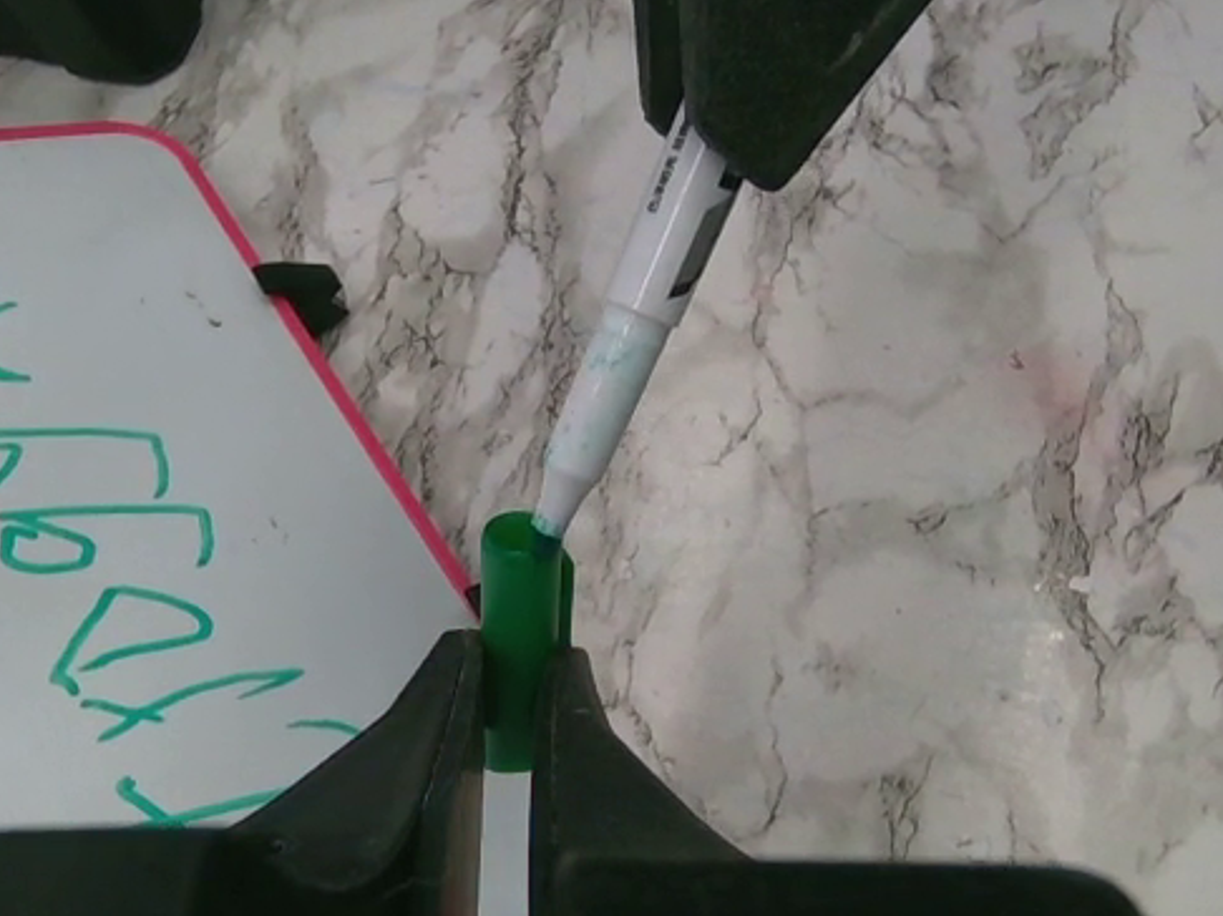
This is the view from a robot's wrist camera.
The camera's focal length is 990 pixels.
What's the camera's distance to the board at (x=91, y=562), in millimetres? 279
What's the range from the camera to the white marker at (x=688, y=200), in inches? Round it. 4
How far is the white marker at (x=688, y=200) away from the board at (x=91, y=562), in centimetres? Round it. 23
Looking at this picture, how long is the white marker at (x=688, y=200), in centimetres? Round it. 5
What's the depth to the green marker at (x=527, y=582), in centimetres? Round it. 13
